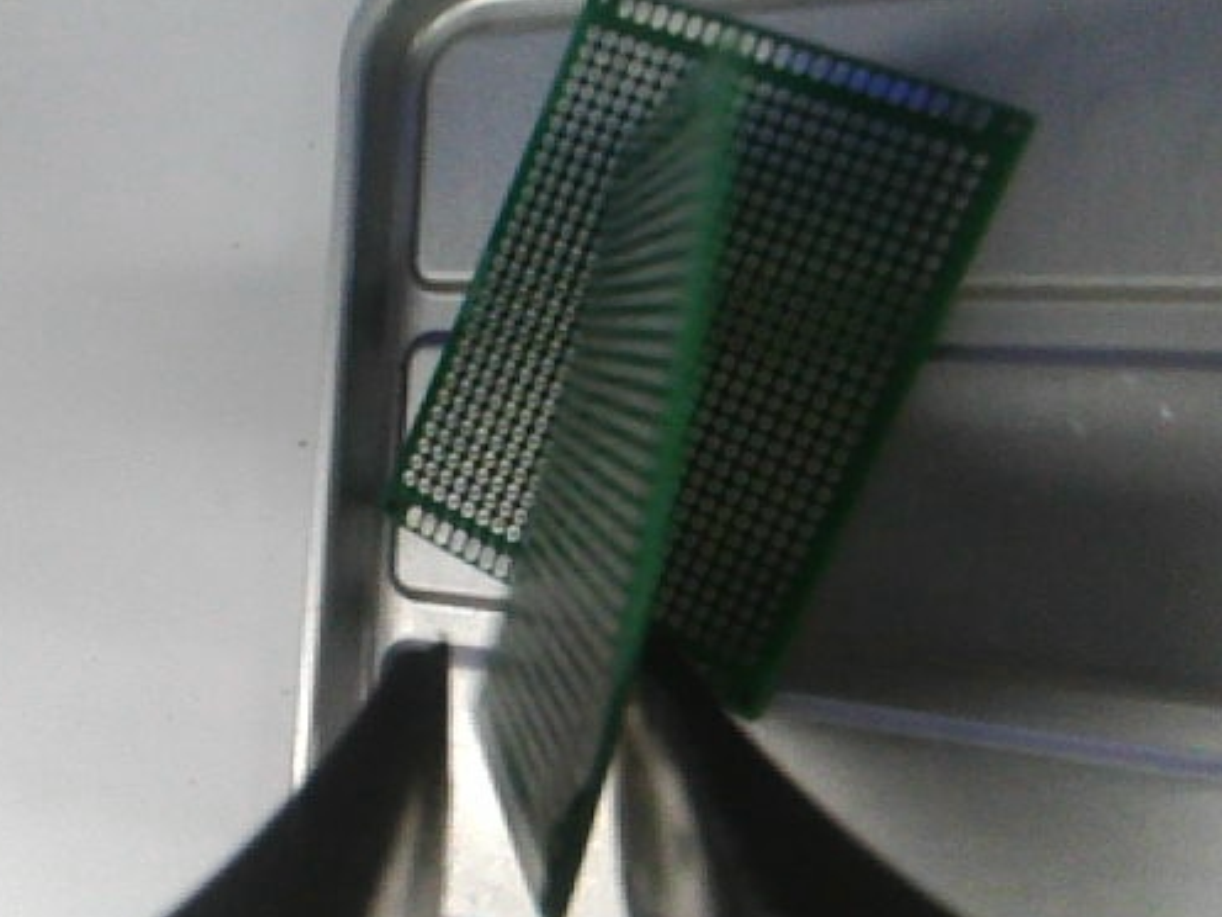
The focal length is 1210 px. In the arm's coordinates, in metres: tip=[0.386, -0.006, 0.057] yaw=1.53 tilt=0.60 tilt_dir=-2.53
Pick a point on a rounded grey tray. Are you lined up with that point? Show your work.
Rounded grey tray: pixel (373, 134)
Spot straight below the gripper: (538, 734)
Gap right in the image ≈ -0.041 m
Gap up in the image ≈ 0.077 m
Image right, in the arm's axes = (cos(yaw), sin(yaw)) = (cos(1.53), sin(1.53)) = (0.041, 0.999)
Image up, in the arm's axes = (-sin(yaw), cos(yaw)) = (-0.999, 0.041)
Move = gap right × image right + gap up × image up = -0.041 × (0.041, 0.999) + 0.077 × (-0.999, 0.041) = (-0.079, -0.038) m
Goal = tip + move = (0.386, -0.006) + (-0.079, -0.038) = (0.307, -0.044) m
Length of the move = √((-0.079)² + (-0.038)²) = 0.088 m
Lined up (within 0.02 m)? 0.088 ≥ 0.02, so no
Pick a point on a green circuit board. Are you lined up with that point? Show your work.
Green circuit board: pixel (627, 506)
Spot straight below the gripper: (538, 734)
Gap right in the image ≈ 0.011 m
Gap up in the image ≈ 0.021 m
Image right, in the arm's axes = (cos(yaw), sin(yaw)) = (cos(1.53), sin(1.53)) = (0.041, 0.999)
Image up, in the arm's axes = (-sin(yaw), cos(yaw)) = (-0.999, 0.041)
Move = gap right × image right + gap up × image up = 0.011 × (0.041, 0.999) + 0.021 × (-0.999, 0.041) = (-0.021, 0.012) m
Goal = tip + move = (0.386, -0.006) + (-0.021, 0.012) = (0.365, 0.006) m
Length of the move = √((-0.021)² + 0.012²) = 0.024 m
Lined up (within 0.02 m)? 0.024 ≥ 0.02, so no
